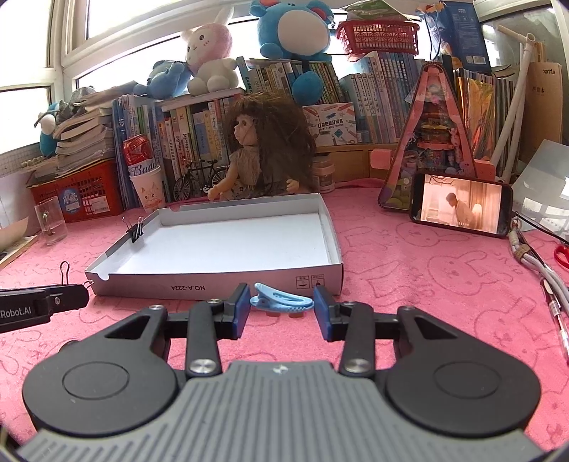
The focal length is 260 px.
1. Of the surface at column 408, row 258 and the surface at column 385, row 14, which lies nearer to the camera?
That's the surface at column 408, row 258.
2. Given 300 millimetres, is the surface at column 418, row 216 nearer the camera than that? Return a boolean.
False
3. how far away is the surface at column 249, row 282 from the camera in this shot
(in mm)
Depth: 248 millimetres.
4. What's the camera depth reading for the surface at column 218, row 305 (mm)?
That's 99 millimetres.
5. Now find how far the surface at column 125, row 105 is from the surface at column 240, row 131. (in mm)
They're about 336 millimetres apart.
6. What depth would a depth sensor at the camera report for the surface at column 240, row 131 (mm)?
The surface at column 240, row 131 sits about 492 millimetres away.
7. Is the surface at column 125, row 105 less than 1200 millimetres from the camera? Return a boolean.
True
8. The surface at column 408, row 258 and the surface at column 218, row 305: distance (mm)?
About 261 millimetres apart.
